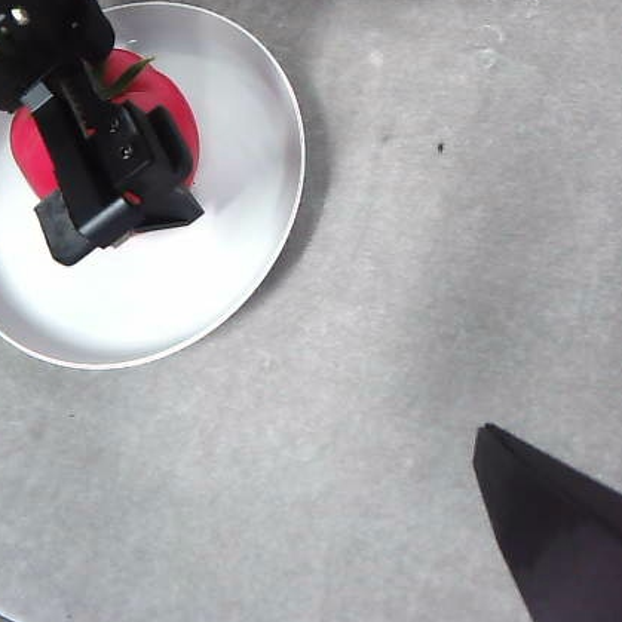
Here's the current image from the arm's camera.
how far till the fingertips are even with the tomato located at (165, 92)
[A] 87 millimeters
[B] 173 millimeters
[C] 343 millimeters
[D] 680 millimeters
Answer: B
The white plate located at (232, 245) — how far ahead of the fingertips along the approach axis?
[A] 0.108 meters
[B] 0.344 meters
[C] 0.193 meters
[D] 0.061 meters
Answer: C
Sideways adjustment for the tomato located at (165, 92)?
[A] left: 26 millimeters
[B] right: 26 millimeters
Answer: A
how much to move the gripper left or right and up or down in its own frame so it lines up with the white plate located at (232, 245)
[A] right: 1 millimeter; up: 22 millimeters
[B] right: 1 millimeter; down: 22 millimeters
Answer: B
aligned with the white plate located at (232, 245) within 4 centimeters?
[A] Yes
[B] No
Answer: A
